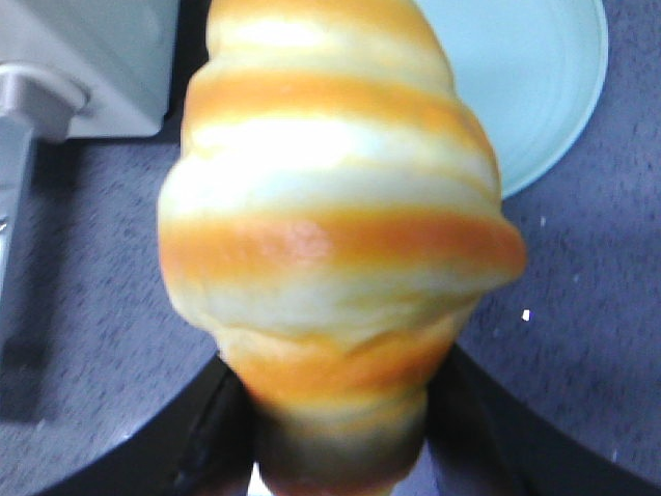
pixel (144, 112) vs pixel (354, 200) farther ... pixel (144, 112)
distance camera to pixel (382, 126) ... 76 mm
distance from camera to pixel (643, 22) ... 279 mm
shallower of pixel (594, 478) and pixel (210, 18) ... pixel (594, 478)
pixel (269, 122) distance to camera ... 76 mm
